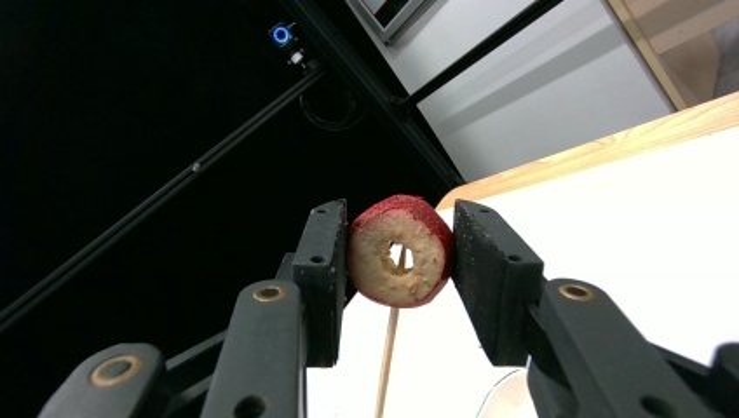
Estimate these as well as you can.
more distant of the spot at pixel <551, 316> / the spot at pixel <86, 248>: the spot at pixel <86, 248>
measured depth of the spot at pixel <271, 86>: 1.52 m
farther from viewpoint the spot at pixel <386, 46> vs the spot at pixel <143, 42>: the spot at pixel <386, 46>
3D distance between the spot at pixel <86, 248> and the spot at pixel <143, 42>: 0.71 m
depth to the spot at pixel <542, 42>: 1.44 m
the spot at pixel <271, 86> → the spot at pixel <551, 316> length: 1.61 m
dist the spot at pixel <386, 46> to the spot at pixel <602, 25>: 0.93 m
